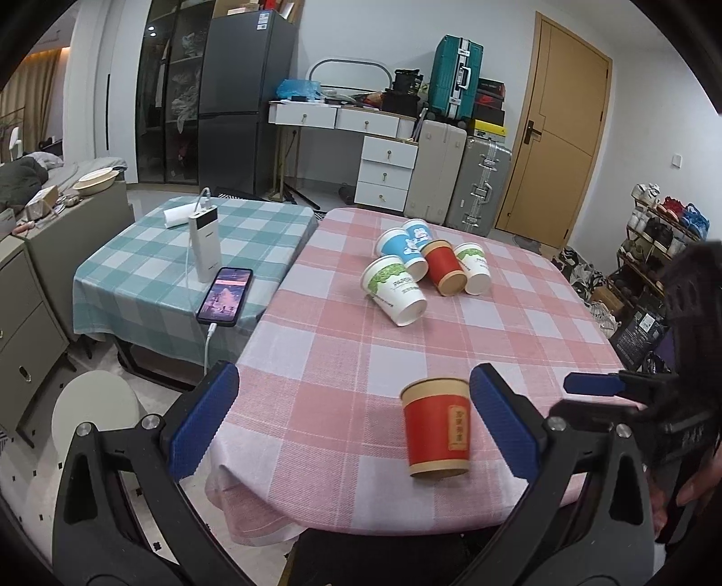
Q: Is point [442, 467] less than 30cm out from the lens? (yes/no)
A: Yes
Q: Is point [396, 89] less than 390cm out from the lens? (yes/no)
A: Yes
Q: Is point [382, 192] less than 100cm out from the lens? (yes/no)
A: No
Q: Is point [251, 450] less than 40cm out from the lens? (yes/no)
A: Yes
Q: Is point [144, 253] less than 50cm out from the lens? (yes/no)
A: No
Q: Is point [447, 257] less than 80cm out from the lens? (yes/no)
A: Yes
